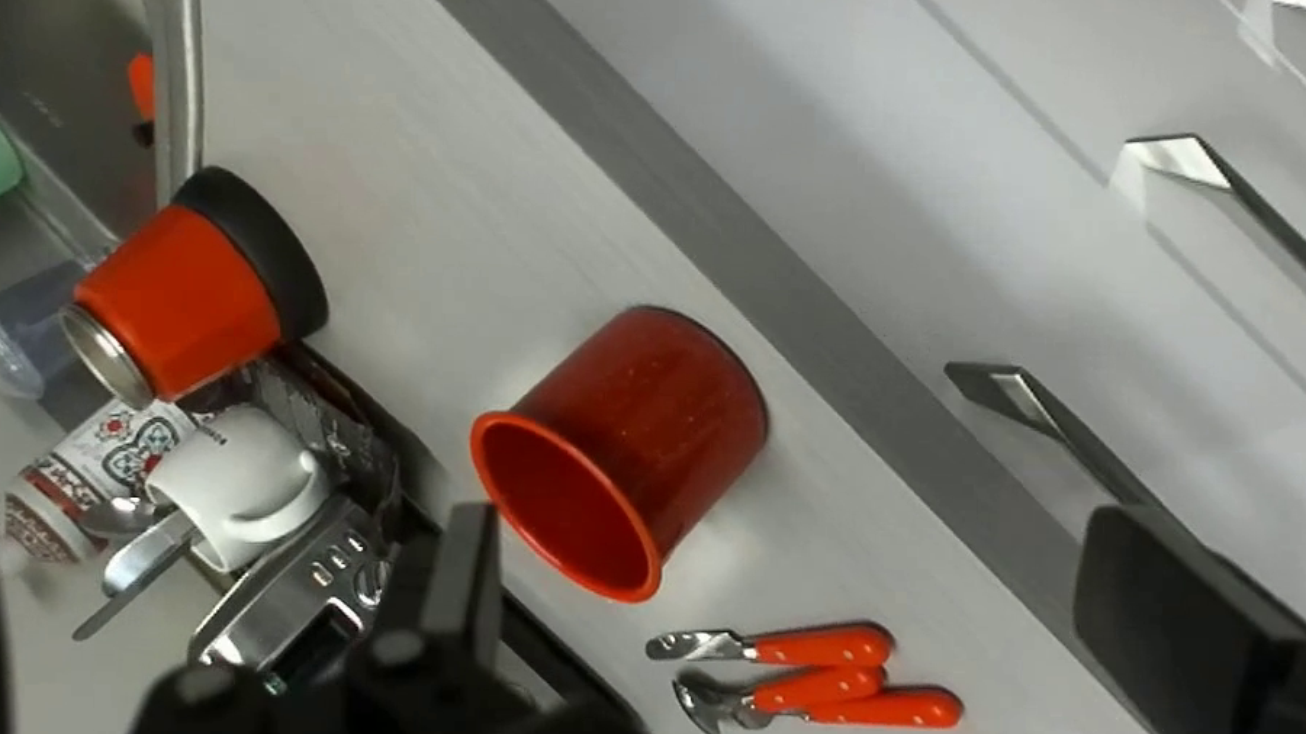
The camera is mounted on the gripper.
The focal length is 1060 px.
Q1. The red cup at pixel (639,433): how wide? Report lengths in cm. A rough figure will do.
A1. I'd put it at 8 centimeters.

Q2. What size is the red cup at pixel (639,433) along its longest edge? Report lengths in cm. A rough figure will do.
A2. I'd guess 12 centimeters.

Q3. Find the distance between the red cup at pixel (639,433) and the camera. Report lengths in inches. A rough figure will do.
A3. I'd say 15 inches.

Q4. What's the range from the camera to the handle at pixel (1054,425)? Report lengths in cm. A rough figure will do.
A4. Depth: 44 centimeters.

